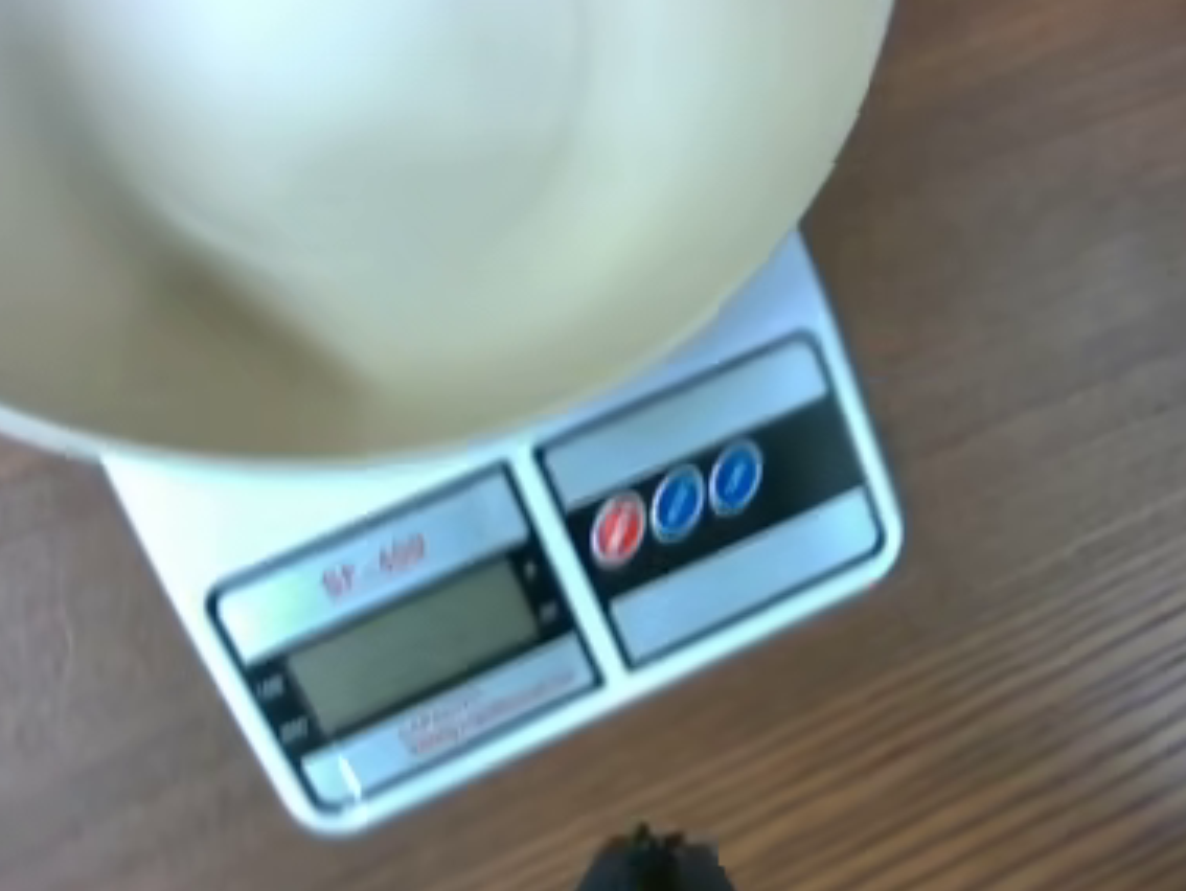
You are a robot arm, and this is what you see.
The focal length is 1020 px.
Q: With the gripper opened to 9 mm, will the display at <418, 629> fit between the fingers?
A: Nope
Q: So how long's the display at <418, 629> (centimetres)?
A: 4.9 cm
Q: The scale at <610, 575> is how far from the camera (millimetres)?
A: 223 mm
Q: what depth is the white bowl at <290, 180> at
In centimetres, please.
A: 18.8 cm
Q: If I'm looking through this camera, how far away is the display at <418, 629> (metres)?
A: 0.215 m
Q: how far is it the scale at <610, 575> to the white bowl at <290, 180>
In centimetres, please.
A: 10.1 cm
